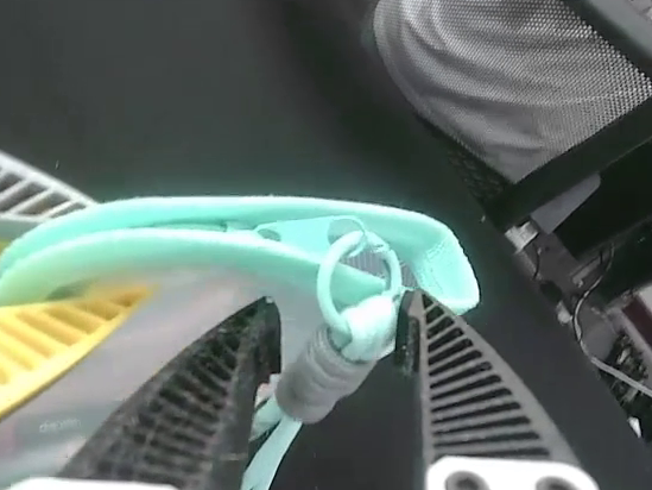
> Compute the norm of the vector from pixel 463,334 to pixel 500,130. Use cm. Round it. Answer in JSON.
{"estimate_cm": 52}
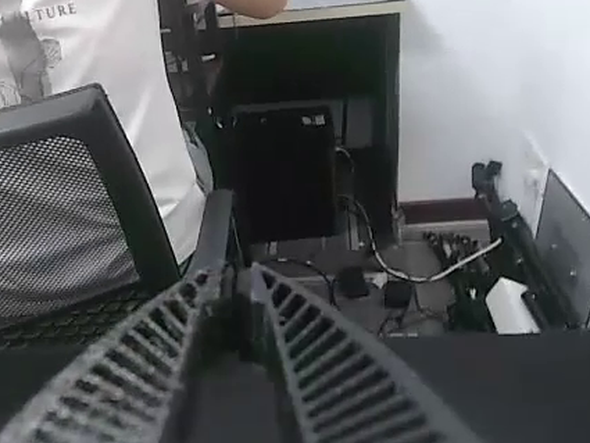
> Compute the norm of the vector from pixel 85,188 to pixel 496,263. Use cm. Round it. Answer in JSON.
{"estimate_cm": 91}
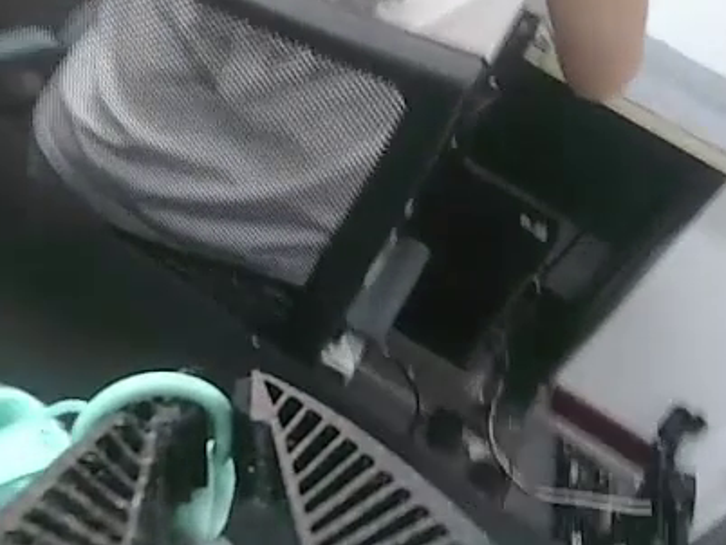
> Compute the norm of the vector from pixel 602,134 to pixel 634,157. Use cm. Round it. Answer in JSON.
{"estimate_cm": 6}
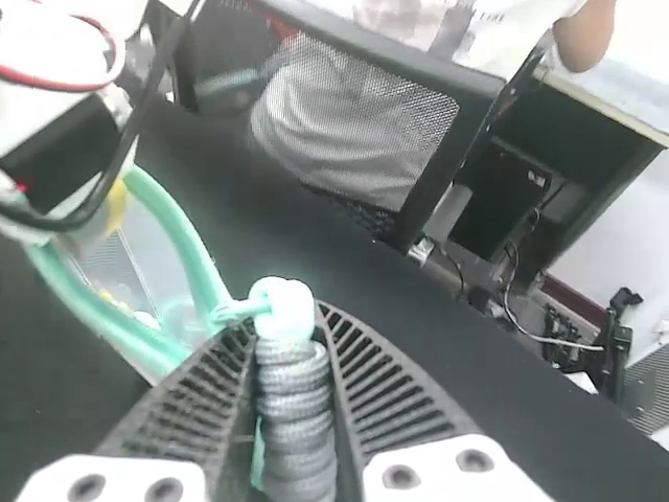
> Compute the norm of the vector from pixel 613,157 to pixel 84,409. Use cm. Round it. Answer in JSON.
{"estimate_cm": 122}
